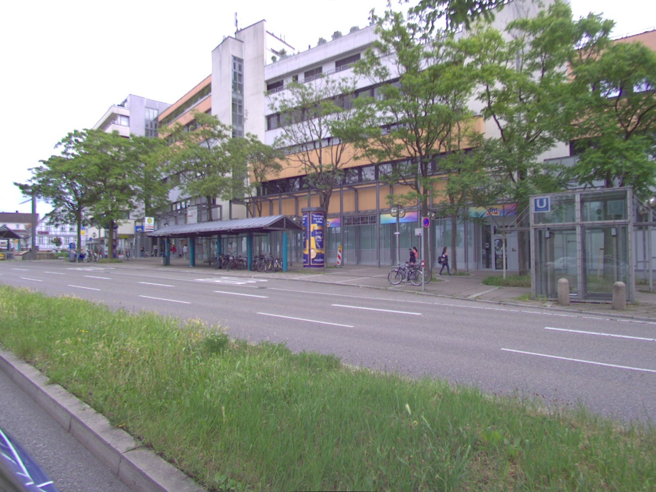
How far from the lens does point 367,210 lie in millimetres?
34279

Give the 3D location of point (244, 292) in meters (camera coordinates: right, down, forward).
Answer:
(-3.54, 1.90, 17.39)

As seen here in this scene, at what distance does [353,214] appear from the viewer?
116 ft

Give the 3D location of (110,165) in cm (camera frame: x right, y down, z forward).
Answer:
(-1949, -701, 3707)

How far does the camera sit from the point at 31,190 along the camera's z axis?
42.7 m

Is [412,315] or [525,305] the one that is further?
[525,305]

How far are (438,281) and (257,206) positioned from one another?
25.4 meters

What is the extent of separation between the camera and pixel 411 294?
16530 mm

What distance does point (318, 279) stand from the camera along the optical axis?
23.2 metres

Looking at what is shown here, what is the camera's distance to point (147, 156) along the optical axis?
139 feet

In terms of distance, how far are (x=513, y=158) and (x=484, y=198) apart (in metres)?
2.18

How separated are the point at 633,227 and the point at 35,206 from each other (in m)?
56.2

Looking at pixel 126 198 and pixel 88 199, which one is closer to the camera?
pixel 126 198

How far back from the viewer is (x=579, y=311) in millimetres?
11594

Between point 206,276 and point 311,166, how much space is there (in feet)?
36.5

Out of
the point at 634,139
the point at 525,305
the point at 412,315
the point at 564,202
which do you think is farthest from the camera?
the point at 564,202

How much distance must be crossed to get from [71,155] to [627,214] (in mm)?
48428

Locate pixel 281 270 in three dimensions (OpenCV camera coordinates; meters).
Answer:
(-3.15, 1.62, 27.80)

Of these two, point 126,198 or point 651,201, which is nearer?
point 651,201

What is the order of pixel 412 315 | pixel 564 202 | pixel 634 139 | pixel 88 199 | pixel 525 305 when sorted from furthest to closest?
pixel 88 199, pixel 564 202, pixel 634 139, pixel 525 305, pixel 412 315

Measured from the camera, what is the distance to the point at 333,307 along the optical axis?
12.4 metres

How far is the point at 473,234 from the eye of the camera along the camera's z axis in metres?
29.1

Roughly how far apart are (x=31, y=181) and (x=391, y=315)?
38.9 metres
